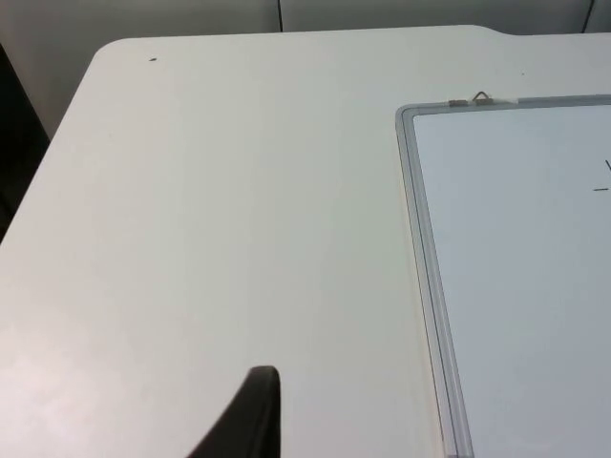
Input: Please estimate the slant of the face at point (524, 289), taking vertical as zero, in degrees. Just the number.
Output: 88
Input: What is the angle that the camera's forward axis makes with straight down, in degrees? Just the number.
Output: 44
